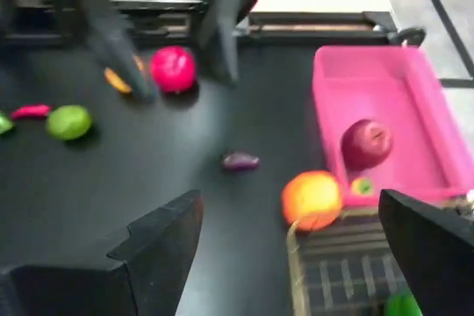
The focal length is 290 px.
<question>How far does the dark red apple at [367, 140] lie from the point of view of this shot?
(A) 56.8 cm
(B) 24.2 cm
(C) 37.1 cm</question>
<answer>C</answer>
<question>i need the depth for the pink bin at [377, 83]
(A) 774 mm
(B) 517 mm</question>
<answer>B</answer>
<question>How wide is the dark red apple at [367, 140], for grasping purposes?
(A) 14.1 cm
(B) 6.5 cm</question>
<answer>B</answer>
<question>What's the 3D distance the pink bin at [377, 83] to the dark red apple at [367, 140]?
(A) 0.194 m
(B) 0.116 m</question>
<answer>A</answer>
